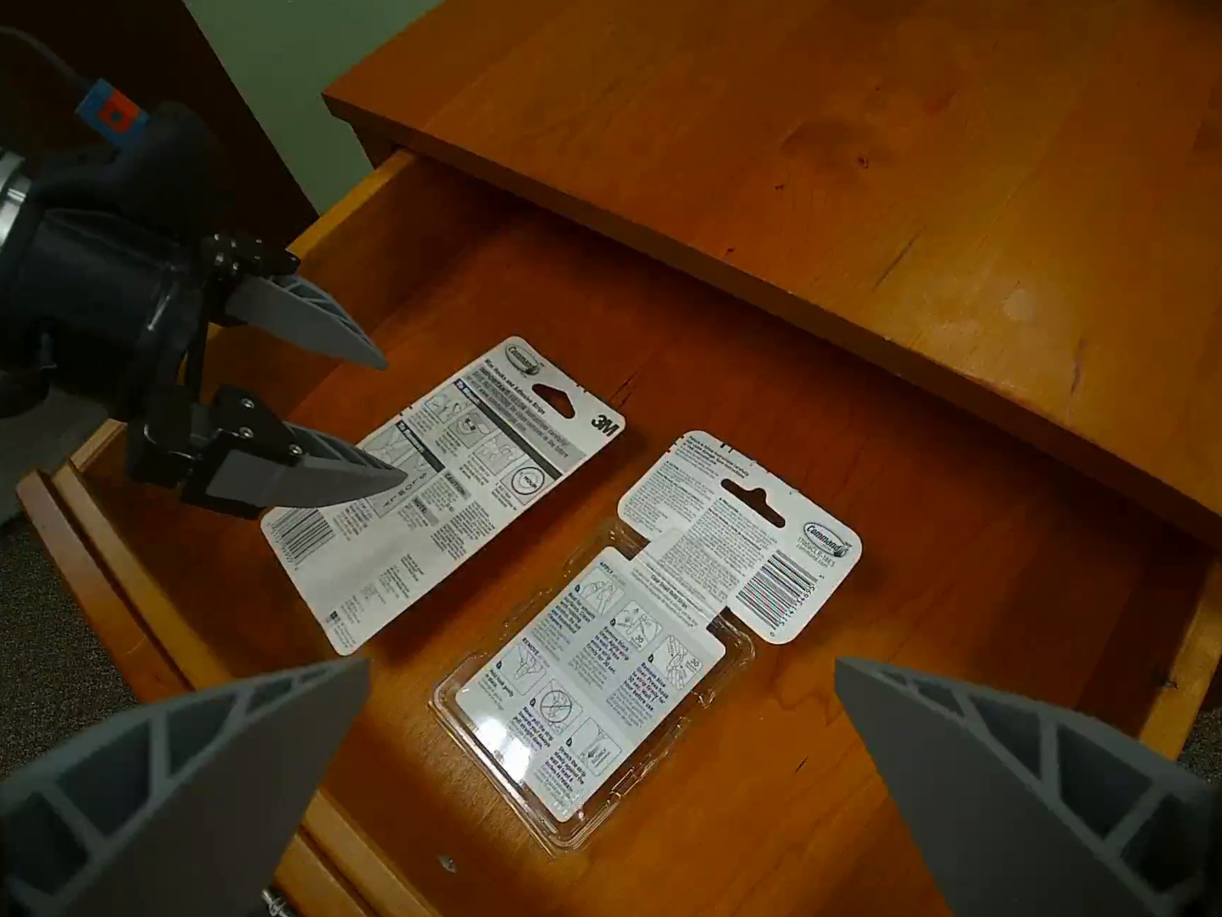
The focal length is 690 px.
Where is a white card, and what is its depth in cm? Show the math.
Location: (477, 445)
Opposite edges: (298, 591), (568, 378)
Size in pixels = sqrt((568 - 298)^2 + (591 - 378)^2) = 344 px
Actual size: about 17.0 cm
Depth = focal length * actual size / size in pixels = 690 * 17.0 / 344 = 34.1 cm
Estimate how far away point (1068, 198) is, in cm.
25.7
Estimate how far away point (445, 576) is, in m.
0.310
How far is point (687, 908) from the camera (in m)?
0.259
